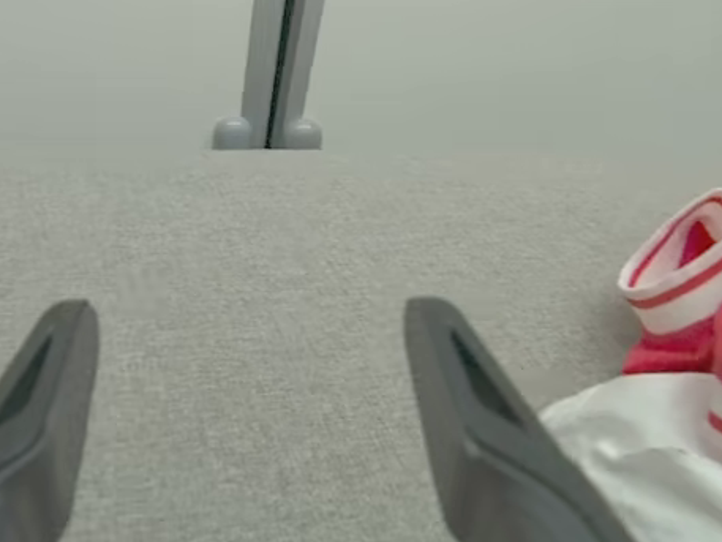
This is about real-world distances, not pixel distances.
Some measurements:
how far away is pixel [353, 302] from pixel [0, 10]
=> About 51.4 cm.
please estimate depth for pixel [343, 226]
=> About 35.8 cm.
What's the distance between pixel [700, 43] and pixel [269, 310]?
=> About 79.5 cm.
